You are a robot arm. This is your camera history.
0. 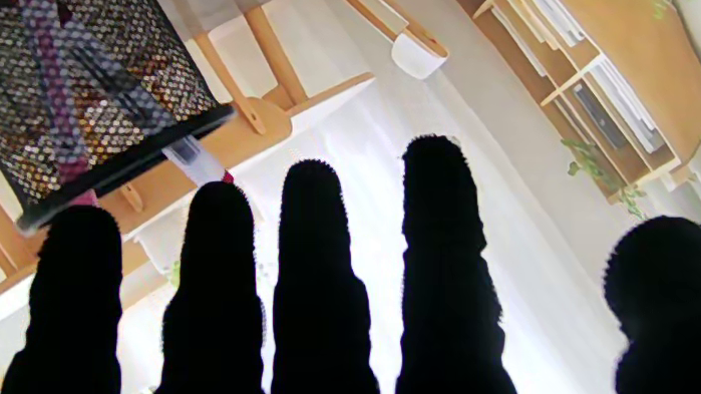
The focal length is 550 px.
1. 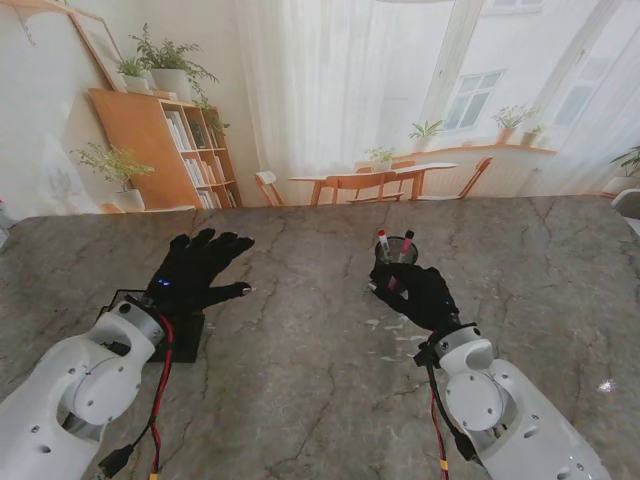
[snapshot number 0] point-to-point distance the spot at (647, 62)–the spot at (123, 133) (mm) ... 595
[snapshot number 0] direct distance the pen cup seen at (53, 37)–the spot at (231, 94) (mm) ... 293
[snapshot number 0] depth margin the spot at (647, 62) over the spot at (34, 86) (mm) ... 421
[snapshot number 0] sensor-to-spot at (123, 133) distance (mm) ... 174
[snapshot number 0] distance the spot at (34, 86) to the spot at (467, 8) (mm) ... 461
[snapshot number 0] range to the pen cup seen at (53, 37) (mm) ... 177
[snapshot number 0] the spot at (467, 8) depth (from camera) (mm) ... 545
